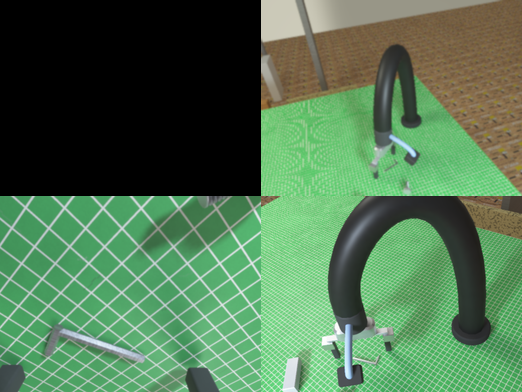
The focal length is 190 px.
* **the hex key at pixel <89, 341> depth (from camera):** 110 mm
* **farthest of the point at <217, 339> and the point at <175, 389>:** the point at <175, 389>
* **range the hex key at pixel <89, 341> to the point at <175, 389>:** 82 mm
* **farther item, the point at <249, 390> vs the point at <219, 214>:** the point at <249, 390>
